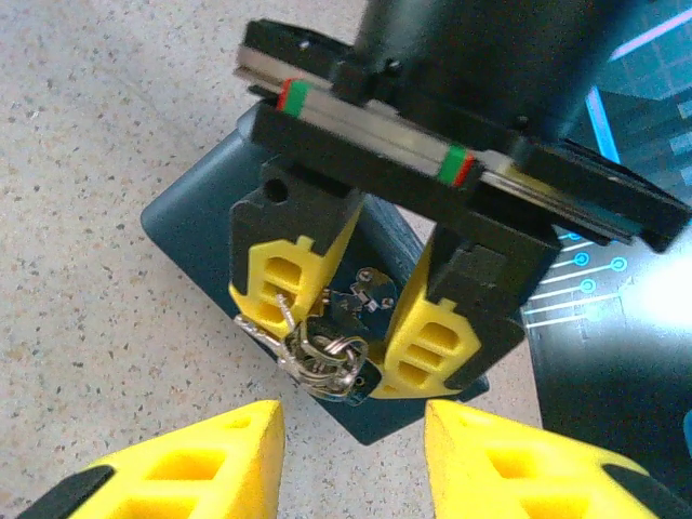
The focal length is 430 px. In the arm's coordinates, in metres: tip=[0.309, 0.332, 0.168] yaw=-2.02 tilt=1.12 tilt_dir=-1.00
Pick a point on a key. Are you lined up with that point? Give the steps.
Key: at (318, 356)
Where the gripper would land if it went straight down: (105, 436)
Error right in the picture ≈ 0.014 m
Error up in the picture ≈ 0.020 m
Picture right, in the arm's axes = (cos(yaw), sin(yaw)) = (cos(-2.02), sin(-2.02)) = (-0.434, -0.901)
Picture up, in the arm's axes = (-sin(yaw), cos(yaw)) = (0.901, -0.434)
Move = error right · picture right + error up · picture up = 0.014 · (-0.434, -0.901) + 0.020 · (0.901, -0.434) = (0.012, -0.021) m
Target = tip + move = (0.309, 0.332) + (0.012, -0.021) = (0.321, 0.311) m
Distance to move = √(0.012² + (-0.021)²) = 0.024 m
Lined up (within 0.02 m)? 0.024 ≥ 0.02, so no
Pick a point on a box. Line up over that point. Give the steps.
Box: at (195, 216)
Where the gripper would land if it went straight down: (105, 436)
Error right in the picture ≈ -0.006 m (measured parallel to the ground, though from here the point appears right of the landing spot)
Error up in the picture ≈ 0.082 m
Picture right, in the arm's axes = (cos(yaw), sin(yaw)) = (cos(-2.02), sin(-2.02)) = (-0.434, -0.901)
Picture up, in the arm's axes = (-sin(yaw), cos(yaw)) = (0.901, -0.434)
Move = error right · picture right + error up · picture up = -0.006 · (-0.434, -0.901) + 0.082 · (0.901, -0.434) = (0.076, -0.030) m
Target = tip + move = (0.309, 0.332) + (0.076, -0.030) = (0.385, 0.302) m
Distance to move = √(0.076² + (-0.030)²) = 0.082 m
Lined up before moving (within 0.02 m)? 0.082 ≥ 0.02, so no
